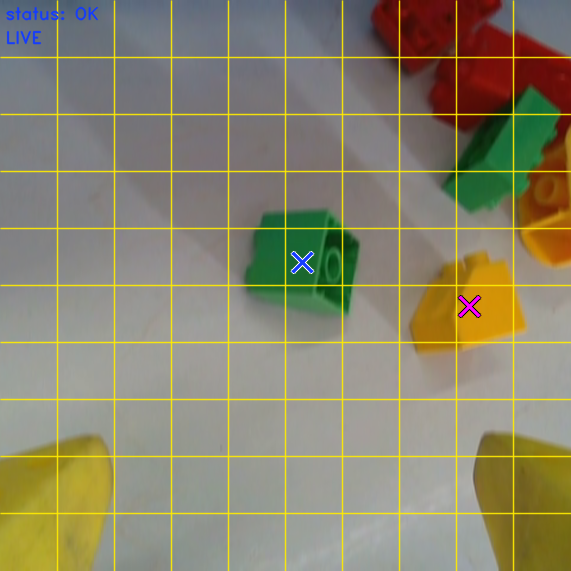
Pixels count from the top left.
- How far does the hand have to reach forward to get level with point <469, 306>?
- I'd say 8.5 centimeters.
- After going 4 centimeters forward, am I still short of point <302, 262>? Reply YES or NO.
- YES
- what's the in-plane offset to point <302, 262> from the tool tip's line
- 0.4 centimeters to the right and 0.8 centimeters up, then it's aligned.
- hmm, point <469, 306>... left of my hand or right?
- It's right for point <469, 306>.
